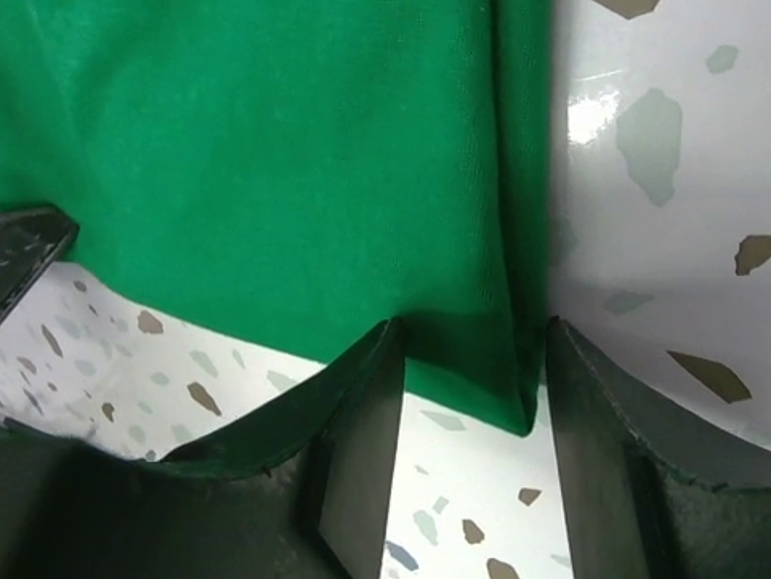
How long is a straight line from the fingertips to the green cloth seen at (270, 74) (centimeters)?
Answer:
8.0 centimeters
